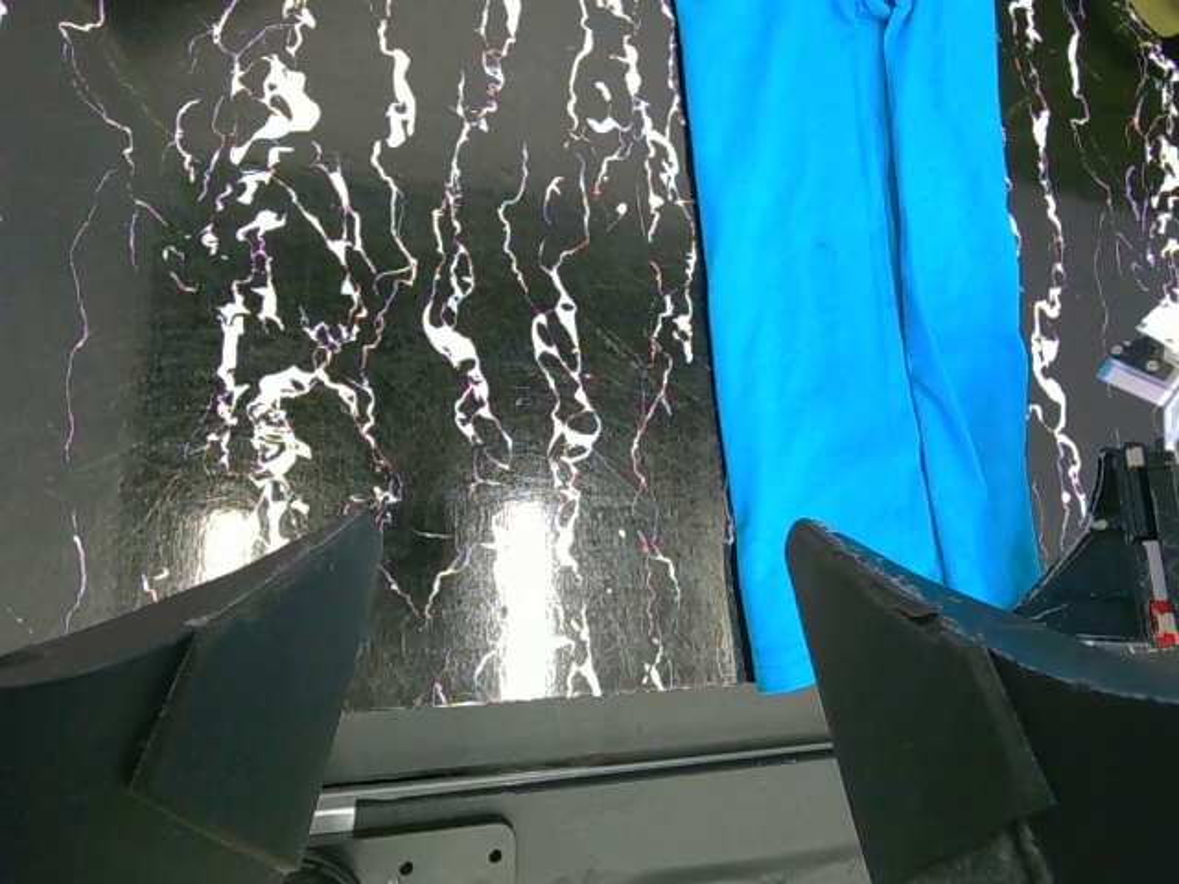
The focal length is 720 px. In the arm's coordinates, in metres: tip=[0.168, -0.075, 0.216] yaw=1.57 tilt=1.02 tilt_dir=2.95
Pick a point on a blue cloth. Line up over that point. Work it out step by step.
Blue cloth: pixel (870, 354)
Where the gripper would land: (461, 540)
Gap right in the image ≈ 0.234 m
Gap up in the image ≈ 0.110 m
Image right, in the arm's axes = (cos(yaw), sin(yaw)) = (cos(1.57), sin(1.57)) = (0.001, 1.000)
Image up, in the arm's axes = (-sin(yaw), cos(yaw)) = (-1.000, 0.001)
Move = gap right * image right + gap up * image up = 0.234 * (0.001, 1.000) + 0.110 * (-1.000, 0.001) = (-0.110, 0.234) m
New position = tip + move = (0.168, -0.075) + (-0.110, 0.234) = (0.058, 0.159) m
Length of the move = sqrt((-0.110)^2 + 0.234^2) = 0.259 m
Lined up already (within 0.02 m)? 0.259 >= 0.02, so no
